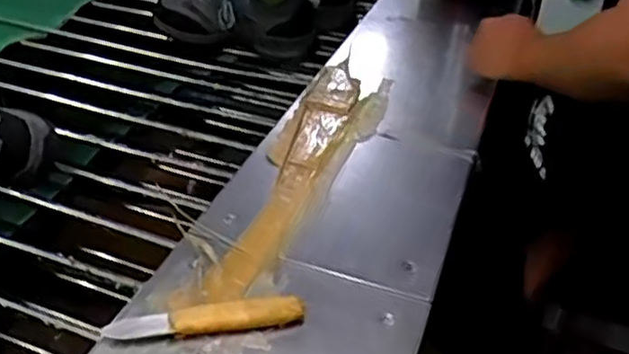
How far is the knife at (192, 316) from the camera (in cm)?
57.6
